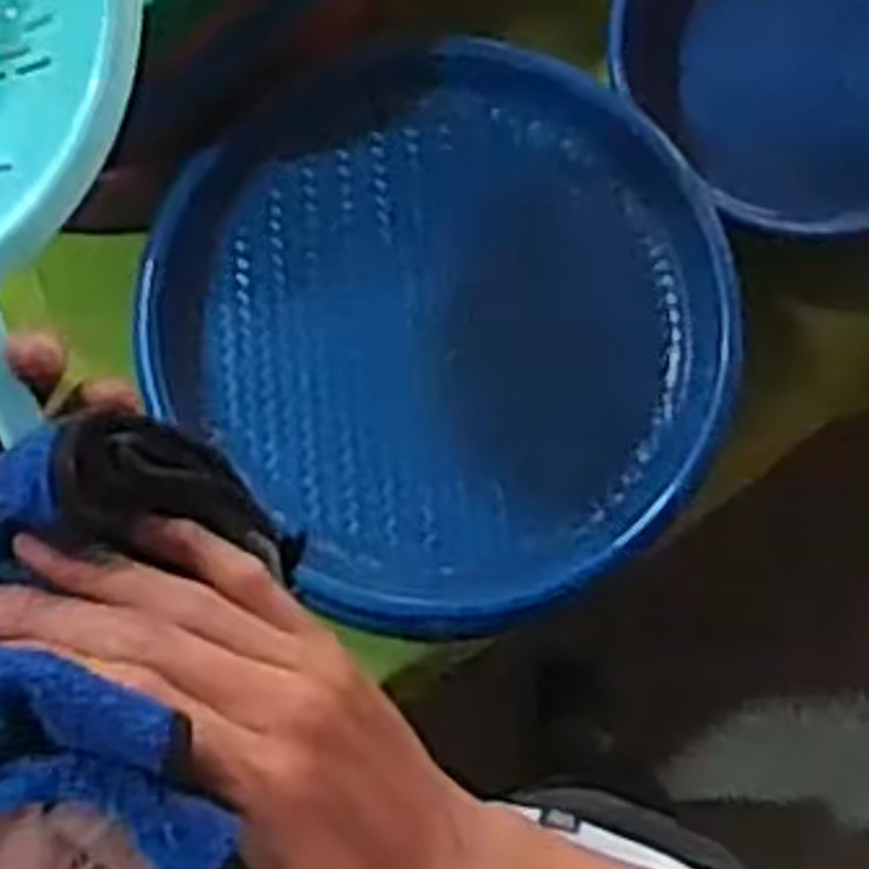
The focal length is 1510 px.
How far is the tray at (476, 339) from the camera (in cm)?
92.1
